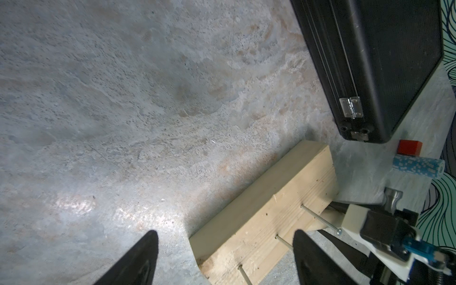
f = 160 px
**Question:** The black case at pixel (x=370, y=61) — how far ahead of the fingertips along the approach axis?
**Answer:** 14.5 centimetres

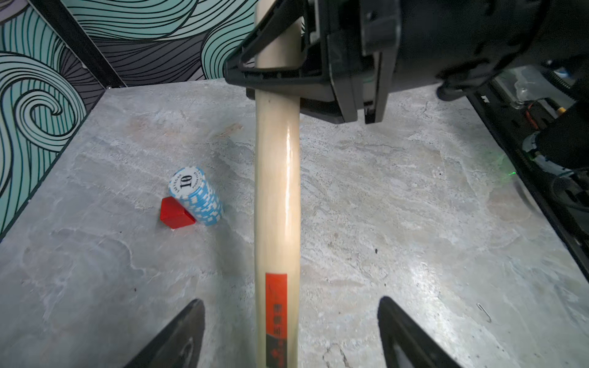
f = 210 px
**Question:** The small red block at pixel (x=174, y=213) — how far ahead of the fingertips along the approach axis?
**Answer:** 15.7 centimetres

